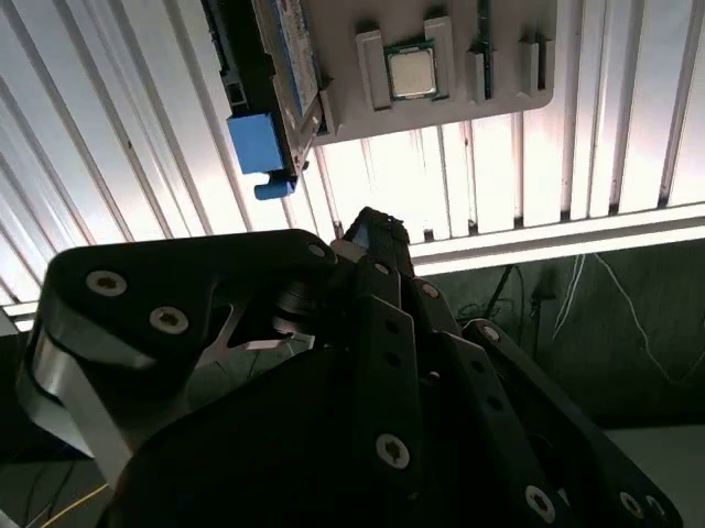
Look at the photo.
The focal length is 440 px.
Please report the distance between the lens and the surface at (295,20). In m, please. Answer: 0.249
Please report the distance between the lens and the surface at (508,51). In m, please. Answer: 0.307
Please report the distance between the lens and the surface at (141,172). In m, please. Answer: 0.379
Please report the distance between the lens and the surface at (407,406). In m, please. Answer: 0.073
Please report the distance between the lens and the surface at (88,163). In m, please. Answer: 0.376
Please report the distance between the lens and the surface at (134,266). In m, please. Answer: 0.078
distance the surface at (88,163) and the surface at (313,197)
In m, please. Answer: 0.197
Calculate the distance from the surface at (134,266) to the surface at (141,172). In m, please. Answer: 0.344
